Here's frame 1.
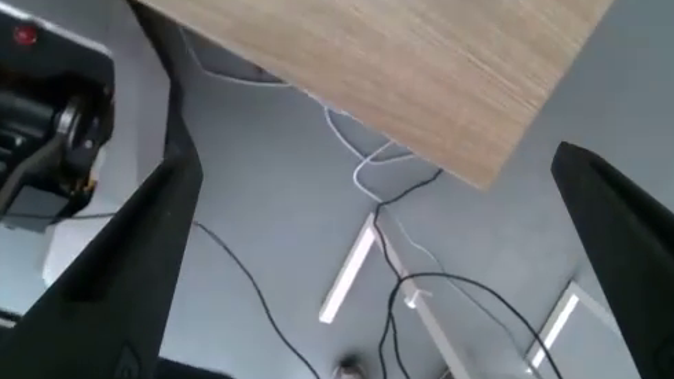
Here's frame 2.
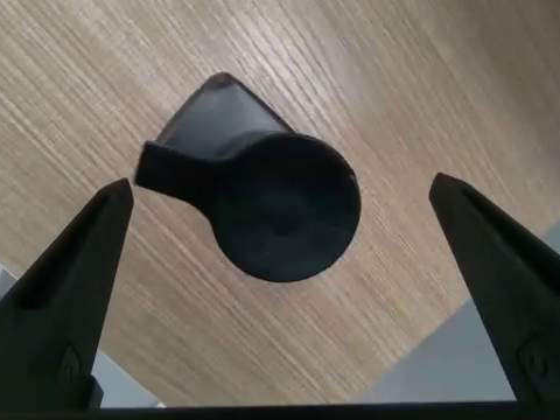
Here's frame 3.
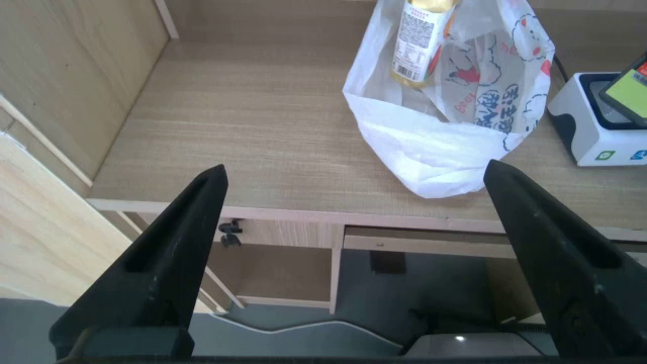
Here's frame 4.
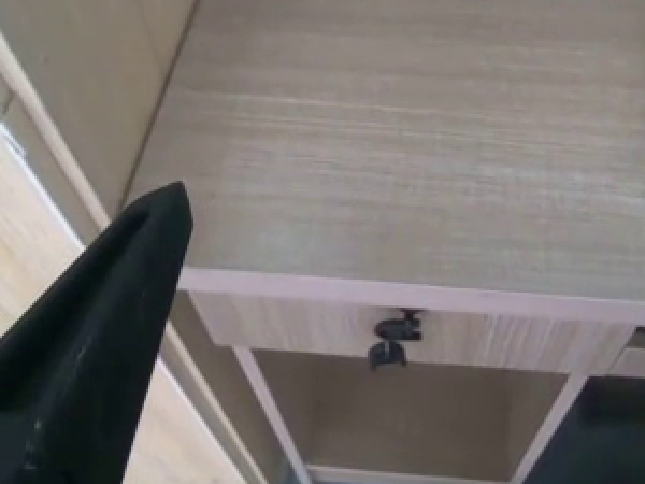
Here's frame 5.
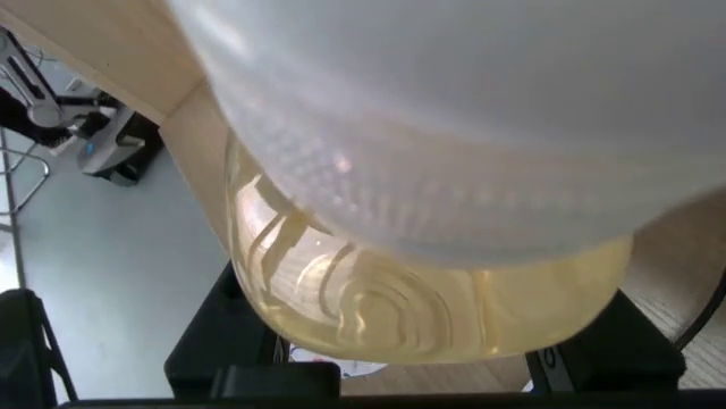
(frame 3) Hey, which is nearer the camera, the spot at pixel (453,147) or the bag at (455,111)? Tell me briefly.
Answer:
Going with the spot at pixel (453,147).
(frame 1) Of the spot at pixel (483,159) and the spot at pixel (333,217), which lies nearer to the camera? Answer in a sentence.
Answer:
The nearer one is the spot at pixel (483,159).
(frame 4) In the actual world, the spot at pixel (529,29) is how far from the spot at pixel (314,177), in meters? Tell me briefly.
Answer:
Somewhere around 0.199 meters.
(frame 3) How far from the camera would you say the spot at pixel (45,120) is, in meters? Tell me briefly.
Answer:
About 0.341 meters.
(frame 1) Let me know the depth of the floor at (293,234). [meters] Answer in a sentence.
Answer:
It's roughly 1.153 meters from the lens.
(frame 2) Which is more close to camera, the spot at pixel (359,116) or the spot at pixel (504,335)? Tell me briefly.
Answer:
Looks like the spot at pixel (504,335).
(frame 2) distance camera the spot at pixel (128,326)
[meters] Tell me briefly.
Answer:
Approximately 0.216 meters.
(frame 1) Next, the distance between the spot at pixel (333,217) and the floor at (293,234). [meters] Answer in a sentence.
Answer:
The distance is about 0.110 meters.
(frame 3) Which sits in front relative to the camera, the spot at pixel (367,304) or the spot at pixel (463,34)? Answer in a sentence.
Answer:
The spot at pixel (463,34) is nearer the lens.
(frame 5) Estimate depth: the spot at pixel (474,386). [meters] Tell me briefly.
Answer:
Approximately 0.278 meters.
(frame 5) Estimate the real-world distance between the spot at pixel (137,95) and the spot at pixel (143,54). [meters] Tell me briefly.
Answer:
Approximately 0.066 meters.
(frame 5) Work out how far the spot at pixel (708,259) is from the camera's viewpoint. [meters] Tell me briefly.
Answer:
About 0.251 meters from the camera.
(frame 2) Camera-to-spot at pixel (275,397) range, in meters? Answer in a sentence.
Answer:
That's 0.245 meters.
